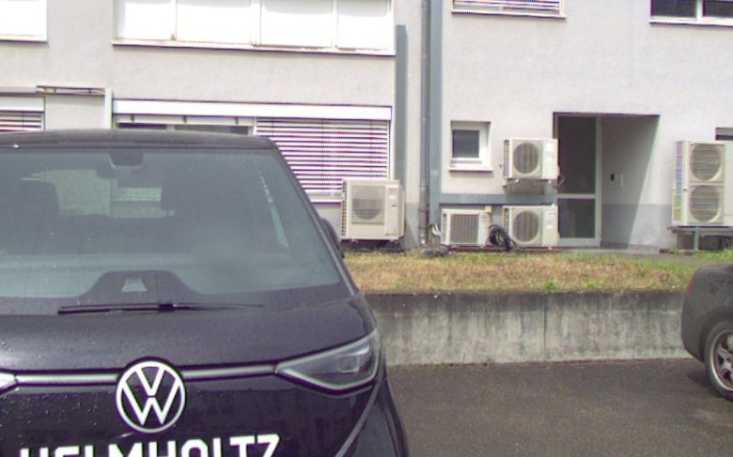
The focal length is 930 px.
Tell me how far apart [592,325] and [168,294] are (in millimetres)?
6919

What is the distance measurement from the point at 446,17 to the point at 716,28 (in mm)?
4677

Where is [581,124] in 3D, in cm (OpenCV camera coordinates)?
(396, -190, 1826)

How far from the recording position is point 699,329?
837cm

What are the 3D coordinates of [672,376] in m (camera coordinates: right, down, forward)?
(2.62, 1.24, 8.62)

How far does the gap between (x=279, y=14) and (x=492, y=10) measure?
3.38m

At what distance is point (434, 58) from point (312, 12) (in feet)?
6.57

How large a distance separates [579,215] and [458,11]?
5.44 meters

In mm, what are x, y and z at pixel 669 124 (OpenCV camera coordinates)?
(4835, -1639, 15974)

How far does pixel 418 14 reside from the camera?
14.6m

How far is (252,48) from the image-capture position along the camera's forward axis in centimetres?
1374

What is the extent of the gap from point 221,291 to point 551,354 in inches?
252

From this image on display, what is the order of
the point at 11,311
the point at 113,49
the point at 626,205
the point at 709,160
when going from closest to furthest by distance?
the point at 11,311 → the point at 113,49 → the point at 709,160 → the point at 626,205

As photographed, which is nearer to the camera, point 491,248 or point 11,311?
point 11,311

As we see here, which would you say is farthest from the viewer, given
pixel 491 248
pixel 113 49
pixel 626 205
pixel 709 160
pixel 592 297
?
pixel 626 205

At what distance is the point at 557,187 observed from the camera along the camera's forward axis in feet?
56.5

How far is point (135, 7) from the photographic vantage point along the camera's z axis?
1336cm

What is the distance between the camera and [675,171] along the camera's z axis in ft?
52.4

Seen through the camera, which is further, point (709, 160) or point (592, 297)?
point (709, 160)

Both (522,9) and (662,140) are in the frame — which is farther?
(662,140)

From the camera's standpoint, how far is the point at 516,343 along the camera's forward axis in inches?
360

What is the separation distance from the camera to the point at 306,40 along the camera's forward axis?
1418 centimetres

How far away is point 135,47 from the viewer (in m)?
13.2
